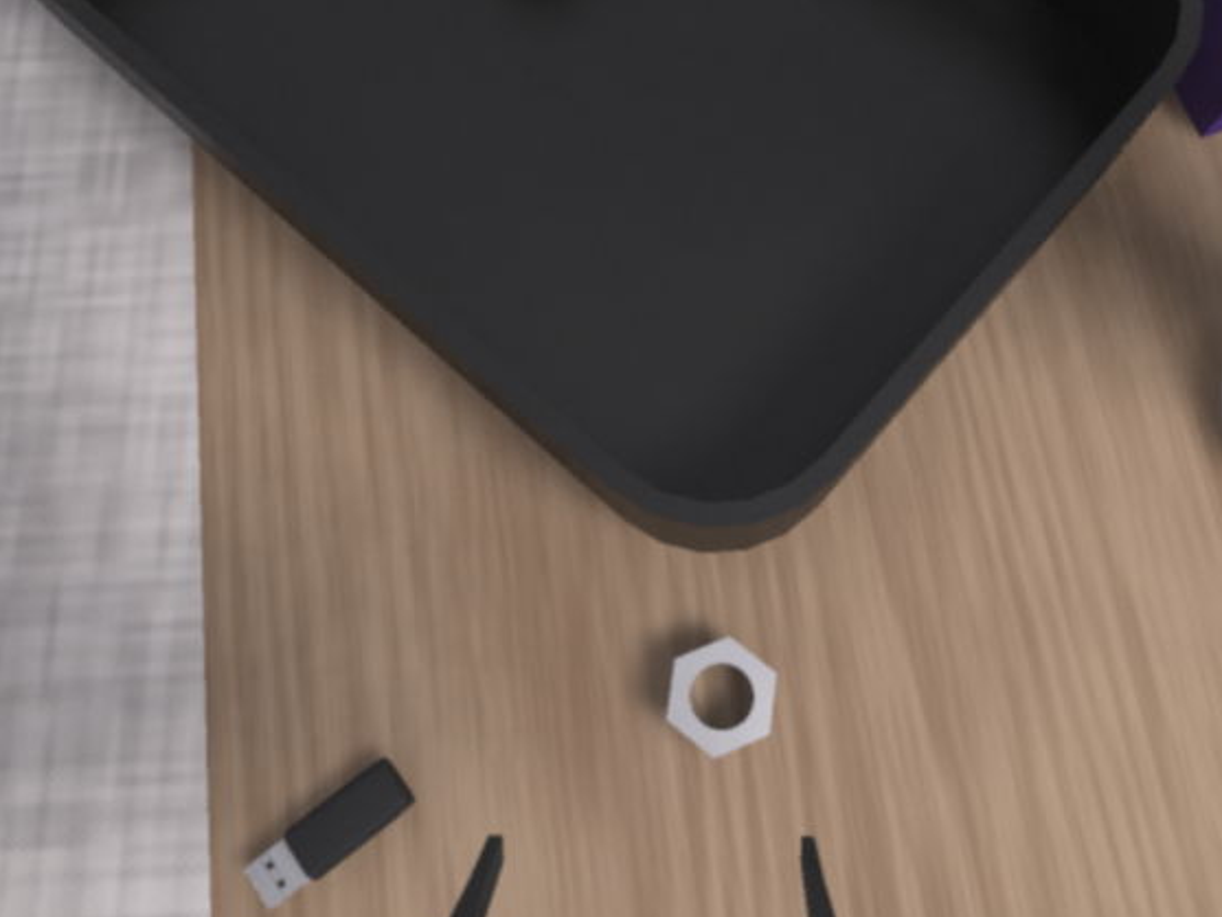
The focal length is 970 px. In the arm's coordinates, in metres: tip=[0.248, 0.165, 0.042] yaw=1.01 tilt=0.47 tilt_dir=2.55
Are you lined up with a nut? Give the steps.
Nut: at (755, 716)
Where the gripper would land: (670, 781)
Offset right in the image ≈ 0.021 m
Offset up in the image ≈ 0.017 m
Image right, in the arm's axes = (cos(yaw), sin(yaw)) = (cos(1.01), sin(1.01)) = (0.532, 0.847)
Image up, in the arm's axes = (-sin(yaw), cos(yaw)) = (-0.847, 0.532)
Move = offset right × image right + offset up × image up = 0.021 × (0.532, 0.847) + 0.017 × (-0.847, 0.532) = (-0.003, 0.027) m
Goal = tip + move = (0.248, 0.165) + (-0.003, 0.027) = (0.245, 0.192) m
Length of the move = √((-0.003)² + 0.027²) = 0.027 m
Lined up (within 0.02 m)? 0.027 ≥ 0.02, so no
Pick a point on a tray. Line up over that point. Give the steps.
Tray: at (652, 145)
Where the gripper would land: (670, 781)
Offset right in the image ≈ -0.007 m
Offset up in the image ≈ 0.181 m
Image right, in the arm's axes = (cos(yaw), sin(yaw)) = (cos(1.01), sin(1.01)) = (0.532, 0.847)
Image up, in the arm's axes = (-sin(yaw), cos(yaw)) = (-0.847, 0.532)
Move = offset right × image right + offset up × image up = -0.007 × (0.532, 0.847) + 0.181 × (-0.847, 0.532) = (-0.157, 0.090) m
Goal = tip + move = (0.248, 0.165) + (-0.157, 0.090) = (0.091, 0.255) m
Length of the move = √((-0.157)² + 0.090²) = 0.181 m
Lined up before the move (within 0.02 m)? 0.181 ≥ 0.02, so no
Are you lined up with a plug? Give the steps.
Plug: at (330, 832)
Where the gripper would land: (670, 781)
Offset right in the image ≈ -0.084 m
Offset up in the image ≈ -0.011 m
Image right, in the arm's axes = (cos(yaw), sin(yaw)) = (cos(1.01), sin(1.01)) = (0.532, 0.847)
Image up, in the arm's axes = (-sin(yaw), cos(yaw)) = (-0.847, 0.532)
Move = offset right × image right + offset up × image up = -0.084 × (0.532, 0.847) + (-0.011) × (-0.847, 0.532) = (-0.035, -0.077) m
Goal = tip + move = (0.248, 0.165) + (-0.035, -0.077) = (0.213, 0.088) m
Length of the move = √((-0.035)² + (-0.077)²) = 0.085 m
Lined up (within 0.02 m)? 0.085 ≥ 0.02, so no
